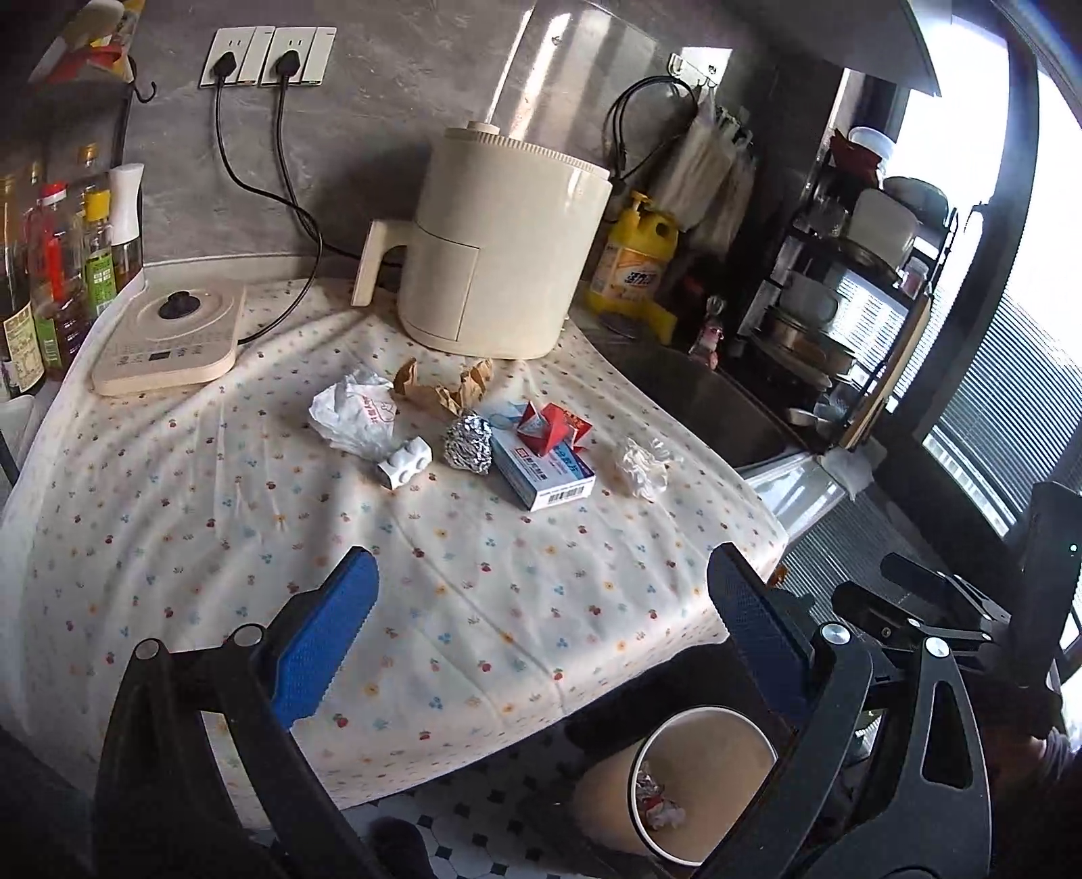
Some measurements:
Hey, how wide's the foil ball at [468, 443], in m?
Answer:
0.037 metres
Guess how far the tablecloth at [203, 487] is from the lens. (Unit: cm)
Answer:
22.7 centimetres
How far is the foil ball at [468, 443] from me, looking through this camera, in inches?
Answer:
12.3 inches
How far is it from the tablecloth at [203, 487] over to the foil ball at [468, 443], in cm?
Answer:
21.0 centimetres
